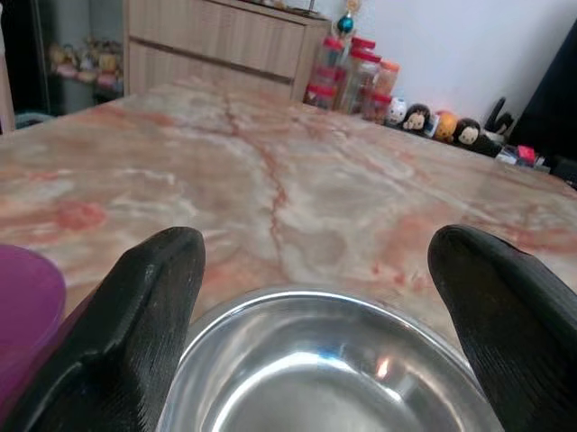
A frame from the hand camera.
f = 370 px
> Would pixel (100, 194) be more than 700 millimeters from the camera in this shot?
No.
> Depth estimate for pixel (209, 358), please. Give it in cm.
18.3 centimeters.
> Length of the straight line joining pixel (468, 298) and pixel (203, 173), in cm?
37.8 centimeters.
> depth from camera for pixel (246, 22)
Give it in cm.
101.4 centimeters.
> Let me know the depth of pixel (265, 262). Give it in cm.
31.3 centimeters.
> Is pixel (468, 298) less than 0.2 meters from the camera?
Yes.
